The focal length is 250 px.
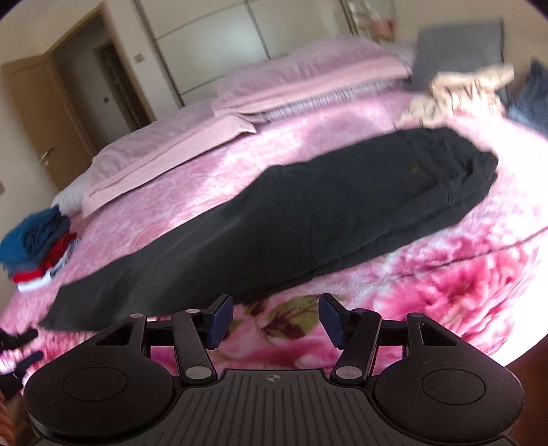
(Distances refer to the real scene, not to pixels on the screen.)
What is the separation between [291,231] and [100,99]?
4.247m

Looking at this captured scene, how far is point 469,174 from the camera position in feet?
0.808

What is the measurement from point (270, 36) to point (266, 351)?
8.290 feet

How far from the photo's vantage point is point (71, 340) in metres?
0.315

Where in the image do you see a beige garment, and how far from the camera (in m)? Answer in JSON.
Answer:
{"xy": [459, 89], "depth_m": 0.461}

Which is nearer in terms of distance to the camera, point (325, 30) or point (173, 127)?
point (173, 127)

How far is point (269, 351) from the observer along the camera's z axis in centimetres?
22.7

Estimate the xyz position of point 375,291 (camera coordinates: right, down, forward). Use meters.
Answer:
(0.100, 0.054, 0.233)

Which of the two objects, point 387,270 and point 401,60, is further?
point 401,60

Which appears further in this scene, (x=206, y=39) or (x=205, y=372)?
(x=206, y=39)

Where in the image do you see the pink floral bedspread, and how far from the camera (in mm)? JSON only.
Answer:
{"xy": [428, 292], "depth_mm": 209}

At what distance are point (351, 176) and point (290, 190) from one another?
94 millimetres

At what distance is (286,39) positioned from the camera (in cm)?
185.1

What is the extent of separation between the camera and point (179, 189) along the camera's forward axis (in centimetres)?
70.2

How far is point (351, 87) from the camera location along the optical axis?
82.1cm

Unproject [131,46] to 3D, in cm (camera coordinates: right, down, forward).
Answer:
(-137.2, -182.3, 162.6)

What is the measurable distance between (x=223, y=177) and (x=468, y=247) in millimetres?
576

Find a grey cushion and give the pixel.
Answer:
[456, 48]

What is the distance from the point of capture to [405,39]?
3.264 ft

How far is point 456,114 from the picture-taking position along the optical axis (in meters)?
0.518
